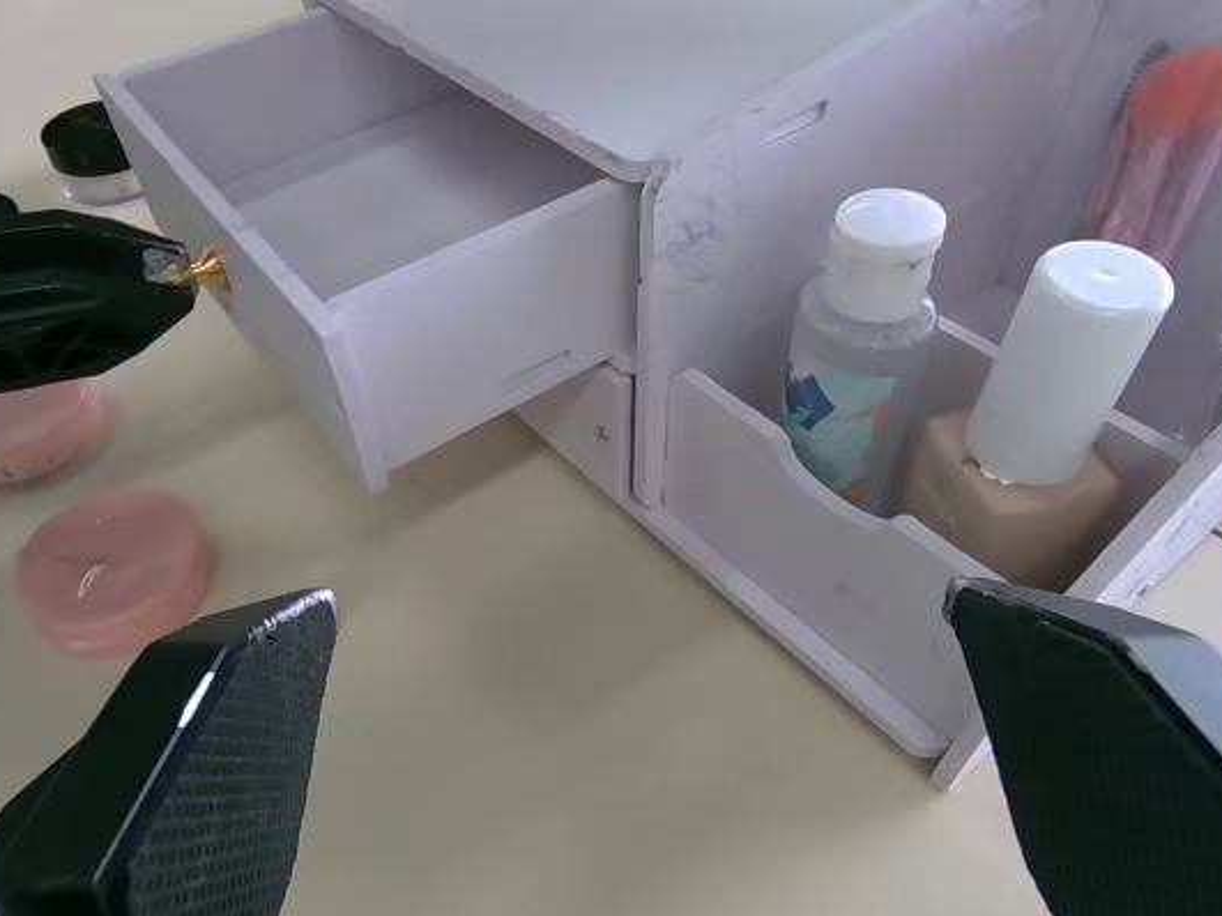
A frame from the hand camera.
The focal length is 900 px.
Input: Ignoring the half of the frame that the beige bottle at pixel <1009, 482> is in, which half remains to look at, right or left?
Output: Left.
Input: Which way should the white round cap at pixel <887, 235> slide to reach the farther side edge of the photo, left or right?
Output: Left.
